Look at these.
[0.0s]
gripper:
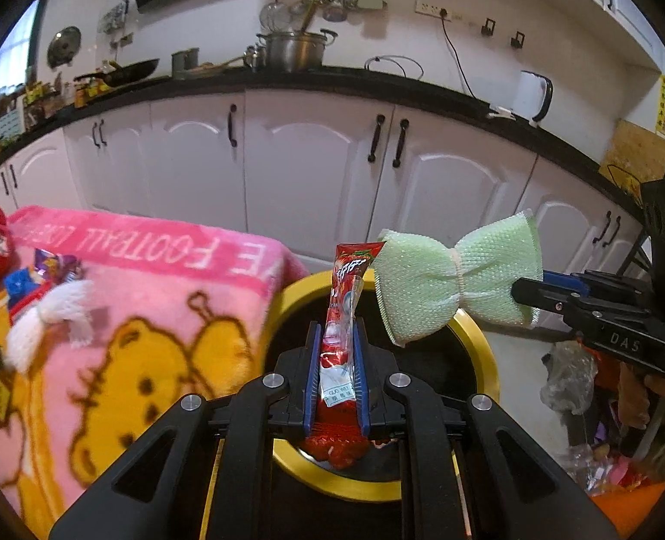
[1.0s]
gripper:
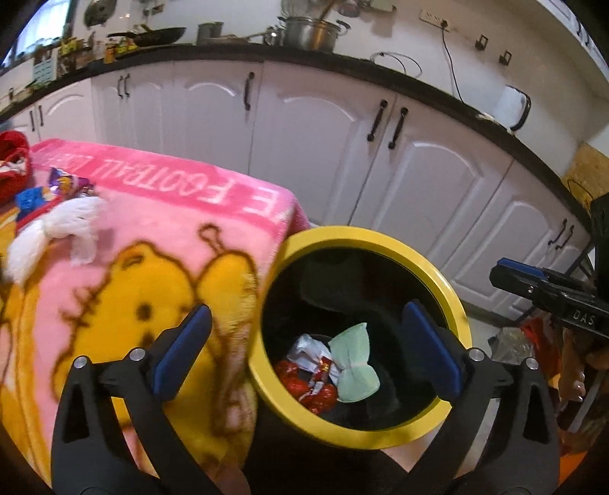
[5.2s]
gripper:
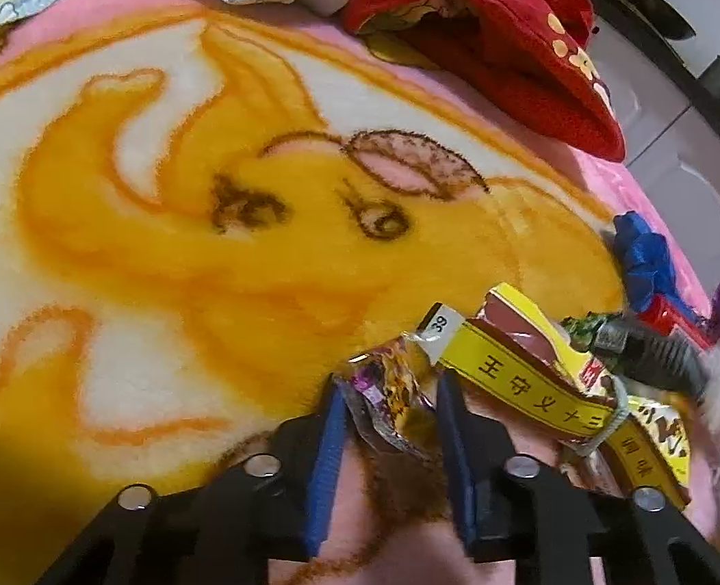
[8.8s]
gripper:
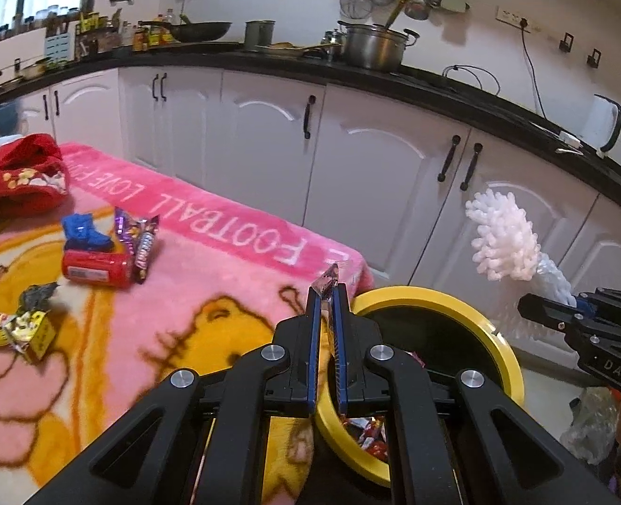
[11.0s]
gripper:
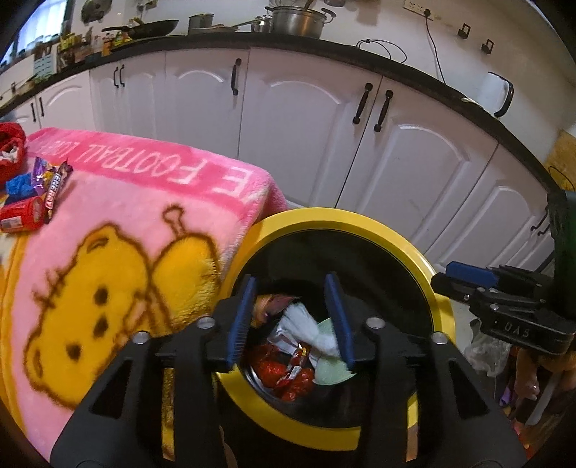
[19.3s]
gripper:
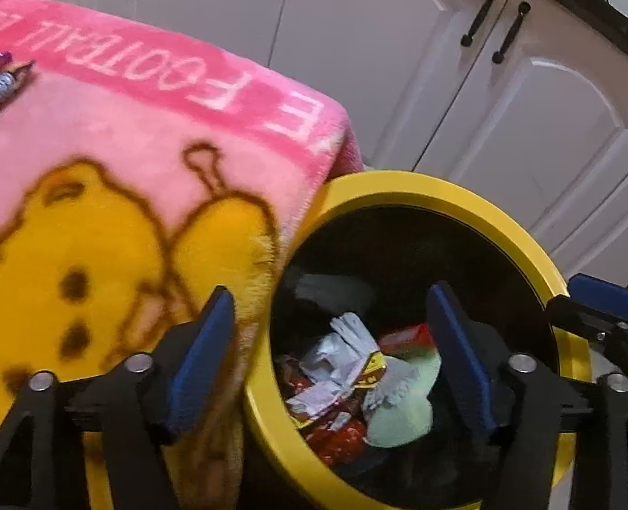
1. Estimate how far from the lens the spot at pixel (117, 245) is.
13.5 centimeters
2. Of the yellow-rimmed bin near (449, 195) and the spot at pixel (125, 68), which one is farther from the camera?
the yellow-rimmed bin near (449, 195)
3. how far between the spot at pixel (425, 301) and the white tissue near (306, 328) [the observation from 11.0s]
18.6 centimeters
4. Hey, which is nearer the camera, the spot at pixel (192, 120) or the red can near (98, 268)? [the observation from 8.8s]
the red can near (98, 268)
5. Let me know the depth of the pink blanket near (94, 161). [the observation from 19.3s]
15.3 centimeters
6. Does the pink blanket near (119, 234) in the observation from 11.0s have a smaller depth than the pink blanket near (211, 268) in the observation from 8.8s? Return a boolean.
true
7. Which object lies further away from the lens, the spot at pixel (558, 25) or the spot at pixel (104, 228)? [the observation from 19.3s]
the spot at pixel (558, 25)
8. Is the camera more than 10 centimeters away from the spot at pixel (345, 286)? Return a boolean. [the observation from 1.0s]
true
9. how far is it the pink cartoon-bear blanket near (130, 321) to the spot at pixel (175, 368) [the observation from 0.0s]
7.2 centimeters
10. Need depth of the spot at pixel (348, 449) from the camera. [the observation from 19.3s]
35.7 centimeters
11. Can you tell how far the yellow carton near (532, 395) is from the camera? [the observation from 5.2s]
13.0 centimeters
